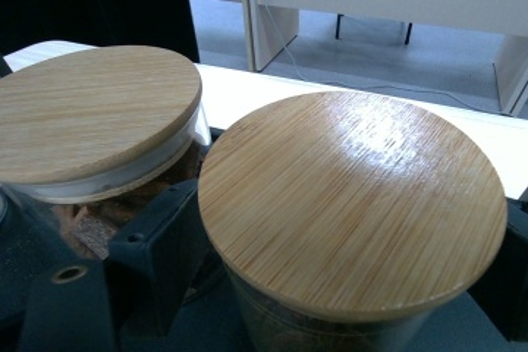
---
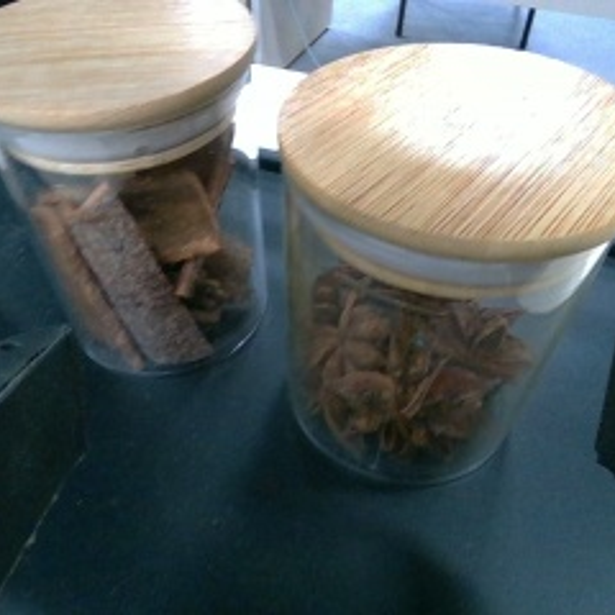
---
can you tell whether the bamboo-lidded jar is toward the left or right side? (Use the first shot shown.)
left

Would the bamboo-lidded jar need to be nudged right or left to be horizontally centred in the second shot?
left

